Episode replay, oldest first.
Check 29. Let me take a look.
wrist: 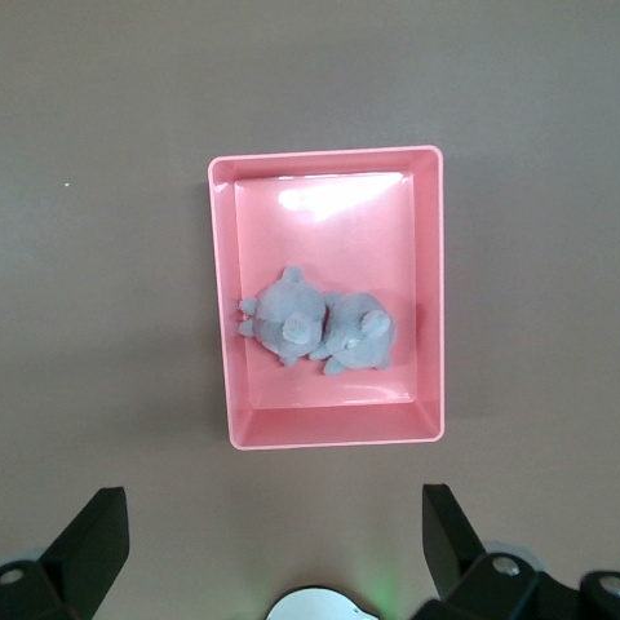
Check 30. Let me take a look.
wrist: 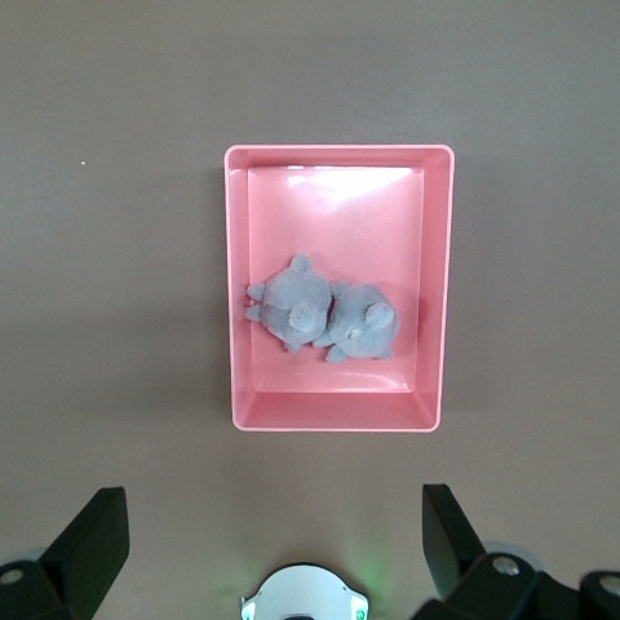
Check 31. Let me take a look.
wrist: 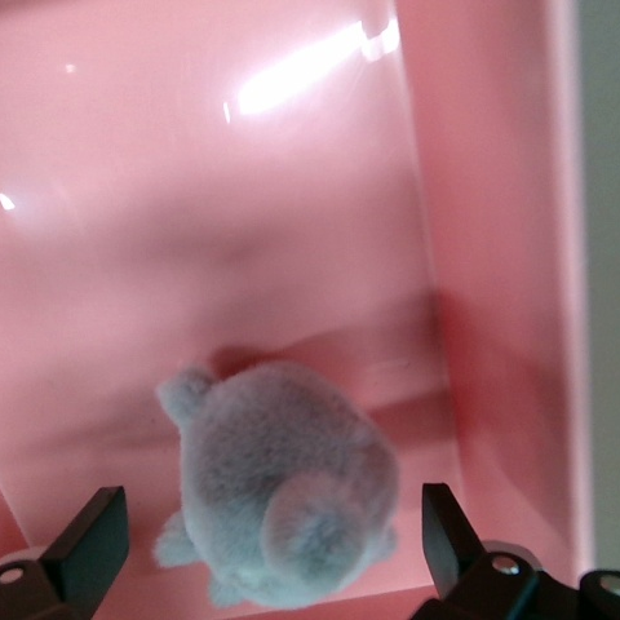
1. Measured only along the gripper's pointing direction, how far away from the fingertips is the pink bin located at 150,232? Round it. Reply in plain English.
In the gripper's forward direction, the gap from the tips to the pink bin located at 150,232 measures 4 cm.
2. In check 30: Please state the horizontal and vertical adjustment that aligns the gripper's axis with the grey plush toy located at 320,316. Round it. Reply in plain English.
In the wrist camera view, aligning the jaws with the grey plush toy located at 320,316 takes a move of 3 cm to the right and 1 cm up.
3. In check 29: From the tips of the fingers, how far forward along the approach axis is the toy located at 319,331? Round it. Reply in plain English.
The remaining forward travel before the fingers are even with the toy located at 319,331 is 42 cm.
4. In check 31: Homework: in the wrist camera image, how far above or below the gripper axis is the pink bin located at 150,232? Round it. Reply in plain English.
Aligning the fingers with the pink bin located at 150,232, as seen in the wrist camera, takes a vertical move of 9 cm up.
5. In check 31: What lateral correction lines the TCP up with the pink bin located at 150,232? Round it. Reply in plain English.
Relative to the jaws, the side-to-side position of the pink bin located at 150,232 is 5 cm to the left.
